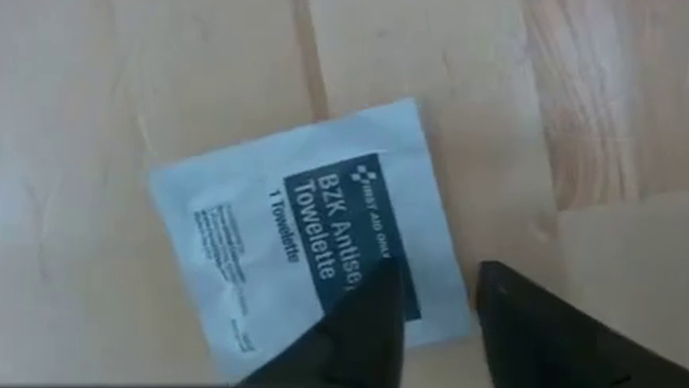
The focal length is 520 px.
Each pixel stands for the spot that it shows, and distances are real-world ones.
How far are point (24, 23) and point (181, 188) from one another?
41 mm

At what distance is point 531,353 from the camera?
0.074 m

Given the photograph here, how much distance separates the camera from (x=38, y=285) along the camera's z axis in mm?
98

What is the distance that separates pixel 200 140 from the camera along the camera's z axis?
0.095 m

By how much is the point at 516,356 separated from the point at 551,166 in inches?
1.26

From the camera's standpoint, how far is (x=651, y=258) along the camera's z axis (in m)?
0.083

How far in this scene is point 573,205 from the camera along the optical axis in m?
0.085

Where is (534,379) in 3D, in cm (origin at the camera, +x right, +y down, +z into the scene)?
(2.8, 2.7, 7.3)

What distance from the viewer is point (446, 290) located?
9.1 centimetres

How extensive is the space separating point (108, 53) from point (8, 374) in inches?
2.44

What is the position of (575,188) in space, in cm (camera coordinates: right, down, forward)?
(3.9, -0.1, 8.4)

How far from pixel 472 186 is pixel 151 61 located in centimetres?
6.1

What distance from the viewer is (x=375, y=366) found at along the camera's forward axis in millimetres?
65

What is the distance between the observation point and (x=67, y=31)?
0.318ft

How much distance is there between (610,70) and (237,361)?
0.267 feet

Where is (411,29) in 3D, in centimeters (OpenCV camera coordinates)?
(1.2, -2.8, 8.6)

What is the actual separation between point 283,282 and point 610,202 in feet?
0.195

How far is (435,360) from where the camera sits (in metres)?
0.093
